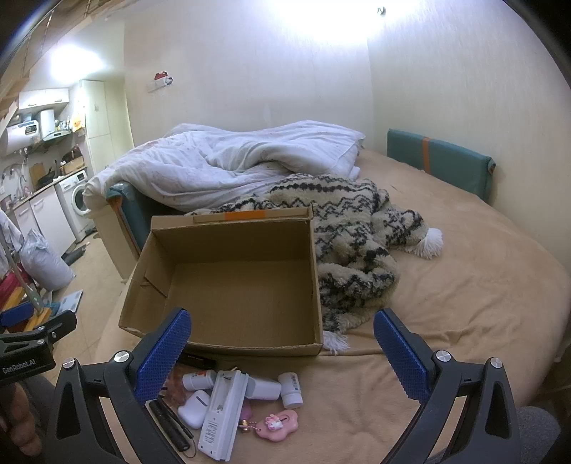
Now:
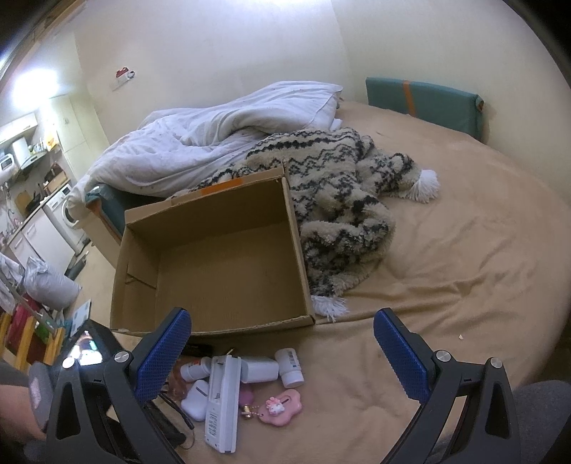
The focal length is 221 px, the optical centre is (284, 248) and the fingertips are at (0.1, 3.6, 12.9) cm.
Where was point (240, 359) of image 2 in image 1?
[247, 376]
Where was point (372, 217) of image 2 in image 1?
[382, 267]
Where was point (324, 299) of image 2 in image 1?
[329, 334]
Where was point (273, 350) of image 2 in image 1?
[277, 373]
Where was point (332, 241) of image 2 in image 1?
[343, 283]
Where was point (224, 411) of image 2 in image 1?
[226, 421]
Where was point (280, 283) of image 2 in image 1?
[290, 314]
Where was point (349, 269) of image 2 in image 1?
[354, 311]
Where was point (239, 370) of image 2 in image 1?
[245, 386]
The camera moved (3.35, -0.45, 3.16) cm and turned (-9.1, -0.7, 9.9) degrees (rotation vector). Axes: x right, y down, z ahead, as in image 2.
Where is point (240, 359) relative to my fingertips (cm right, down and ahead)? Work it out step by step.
Match in image 1: (247, 376)
Lens distortion: too large to triangulate
Depth ~ 22.6 cm
Right of the camera ~ -5.0 cm
Down from the camera ~ 12.7 cm
Offset = (right, down, depth) - fingertips = (-5.0, 12.7, 22.6) - (0.1, 3.6, 12.9) = (-5.1, 9.1, 9.7) cm
Is that point where the fingertips would close? no
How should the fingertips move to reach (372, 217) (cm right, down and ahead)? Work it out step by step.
Match in image 1: (382, 267)
Lens distortion: too large to triangulate
Depth ~ 29.5 cm
Right of the camera ~ 12.7 cm
Down from the camera ~ -4.3 cm
Offset = (right, down, depth) - fingertips = (12.7, -4.3, 29.5) - (0.1, 3.6, 12.9) = (12.6, -7.9, 16.6) cm
Is that point where the fingertips would close? no
